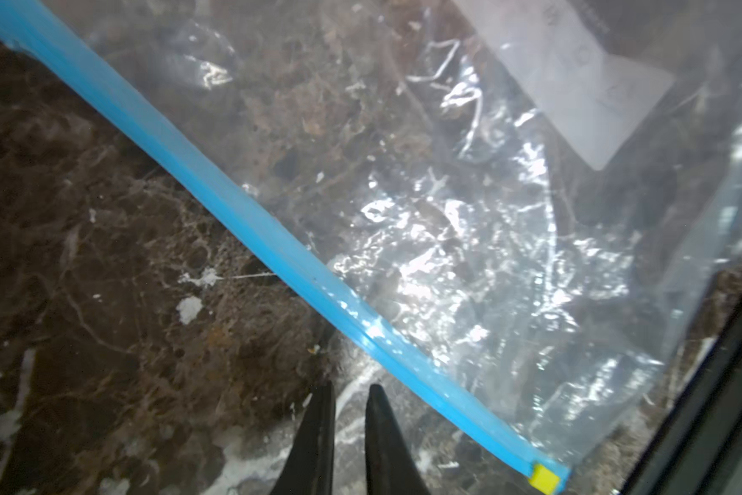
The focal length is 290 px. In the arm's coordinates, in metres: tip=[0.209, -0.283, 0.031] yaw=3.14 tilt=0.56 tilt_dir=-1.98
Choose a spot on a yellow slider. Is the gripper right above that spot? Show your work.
Yellow slider: at (542, 476)
Where the gripper would land: (334, 372)
Error right in the image ≈ 0.101 m
Error up in the image ≈ -0.057 m
Image right, in the arm's axes = (cos(yaw), sin(yaw)) = (cos(3.14), sin(3.14)) = (-1.000, 0.002)
Image up, in the arm's axes = (-sin(yaw), cos(yaw)) = (-0.002, -1.000)
Move = error right × image right + error up × image up = 0.101 × (-1.000, 0.002) + (-0.057) × (-0.002, -1.000) = (-0.101, 0.057) m
Goal = tip + move = (0.209, -0.283) + (-0.101, 0.057) = (0.108, -0.226) m
Distance to move = √((-0.101)² + 0.057²) = 0.116 m
Lined up (within 0.02 m)? 0.116 ≥ 0.02, so no
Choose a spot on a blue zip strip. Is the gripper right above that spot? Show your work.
Blue zip strip: at (226, 198)
Where the gripper would land: (334, 372)
Error right in the image ≈ -0.041 m
Error up in the image ≈ 0.065 m
Image right, in the arm's axes = (cos(yaw), sin(yaw)) = (cos(3.14), sin(3.14)) = (-1.000, 0.002)
Image up, in the arm's axes = (-sin(yaw), cos(yaw)) = (-0.002, -1.000)
Move = error right × image right + error up × image up = -0.041 × (-1.000, 0.002) + 0.065 × (-0.002, -1.000) = (0.041, -0.065) m
Goal = tip + move = (0.209, -0.283) + (0.041, -0.065) = (0.250, -0.348) m
Distance to move = √(0.041² + (-0.065)²) = 0.077 m
Lined up (within 0.02 m)? 0.077 ≥ 0.02, so no
